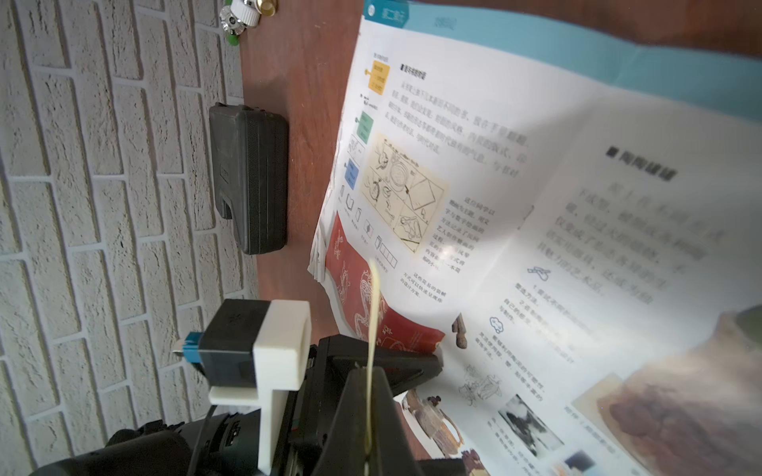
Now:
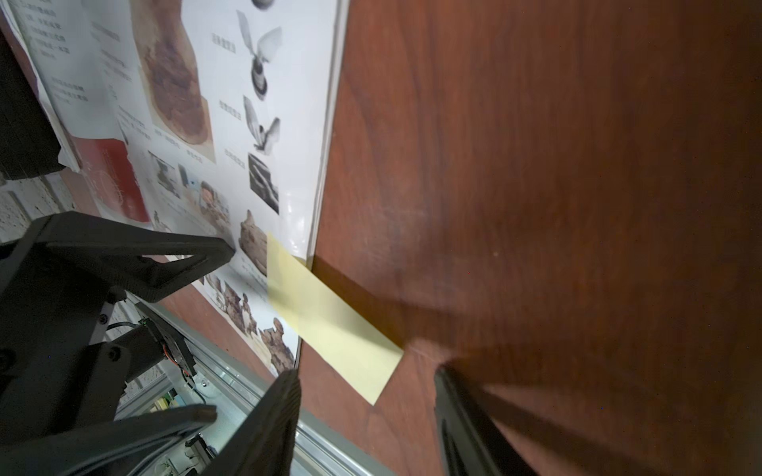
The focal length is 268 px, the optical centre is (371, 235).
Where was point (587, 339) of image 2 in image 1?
out of view
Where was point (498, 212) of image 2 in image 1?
out of view
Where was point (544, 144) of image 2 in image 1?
out of view
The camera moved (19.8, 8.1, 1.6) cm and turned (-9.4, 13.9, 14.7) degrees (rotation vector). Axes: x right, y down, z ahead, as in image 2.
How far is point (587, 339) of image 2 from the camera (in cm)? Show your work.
In image 1: out of view, so can't triangulate
Depth by eye ≈ 6.3 cm
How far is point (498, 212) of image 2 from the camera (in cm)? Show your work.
In image 1: out of view, so can't triangulate
Depth by eye ≈ 6.3 cm
